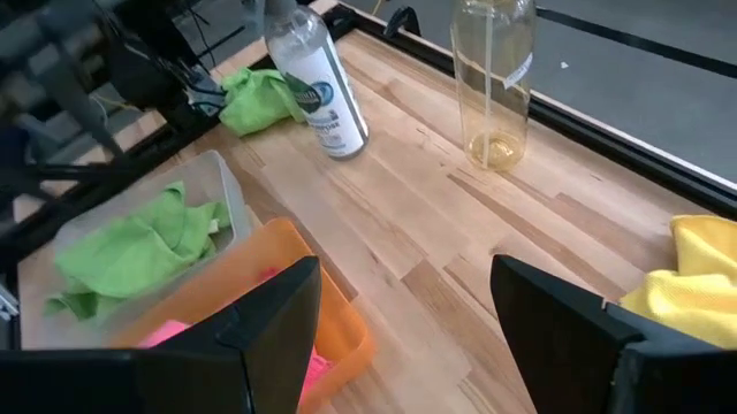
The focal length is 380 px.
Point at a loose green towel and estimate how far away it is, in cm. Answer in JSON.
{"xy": [259, 98], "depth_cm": 60.9}
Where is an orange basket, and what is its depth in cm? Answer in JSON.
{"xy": [340, 328], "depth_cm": 41.0}
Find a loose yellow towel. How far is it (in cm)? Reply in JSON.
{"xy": [697, 276], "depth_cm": 30.8}
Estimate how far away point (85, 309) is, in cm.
43.3
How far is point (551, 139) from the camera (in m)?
0.475
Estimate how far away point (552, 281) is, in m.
0.087
